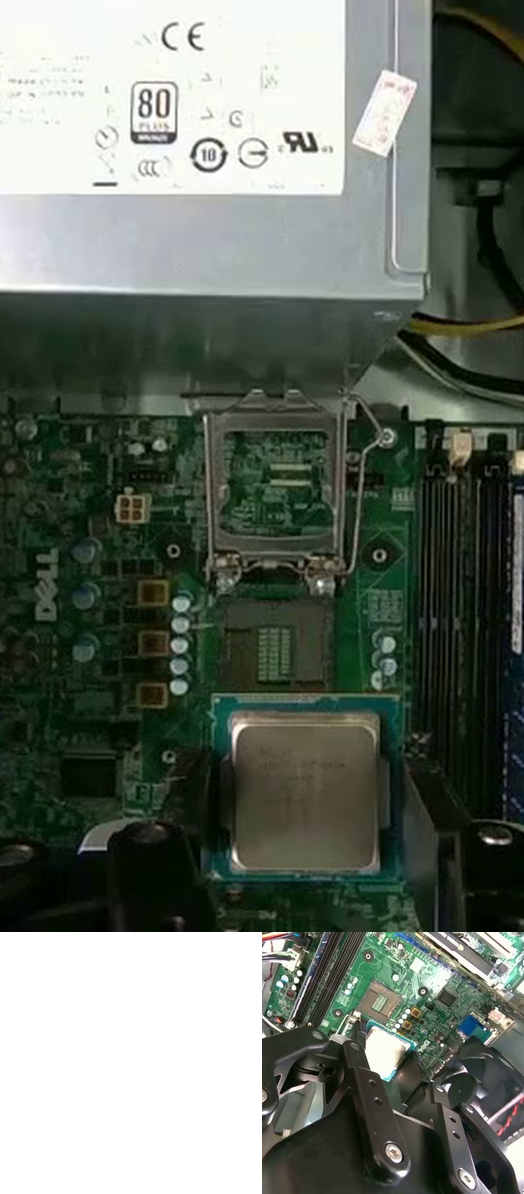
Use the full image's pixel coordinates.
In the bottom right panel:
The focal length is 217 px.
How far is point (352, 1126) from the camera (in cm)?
7.2
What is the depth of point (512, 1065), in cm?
19.9
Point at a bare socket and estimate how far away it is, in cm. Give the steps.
Location: (381, 1000)
Opposite edges: (365, 994), (393, 1010)
Size in the image = √((393 − 365)² + (1010 − 994)²) = 32 px
Real size ≈ 3.9 cm
Distance from the camera = focal length × real size ÷ size in the image = 217 × 3.9 ÷ 32 = 26.4 cm
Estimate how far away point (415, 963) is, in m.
0.239
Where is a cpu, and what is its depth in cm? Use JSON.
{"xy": [386, 1050], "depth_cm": 15.2}
